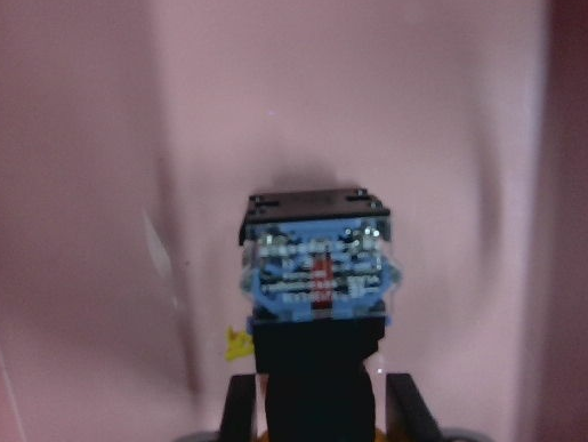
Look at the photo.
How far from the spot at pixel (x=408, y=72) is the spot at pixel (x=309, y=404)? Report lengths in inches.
roughly 3 inches
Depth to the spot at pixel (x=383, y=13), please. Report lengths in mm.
Estimated at 133 millimetres.
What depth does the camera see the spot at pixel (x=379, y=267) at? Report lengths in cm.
Approximately 12 centimetres.
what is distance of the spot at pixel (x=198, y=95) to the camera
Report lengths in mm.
Somewhere near 136 millimetres.
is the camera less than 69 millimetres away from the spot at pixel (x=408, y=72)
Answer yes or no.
no
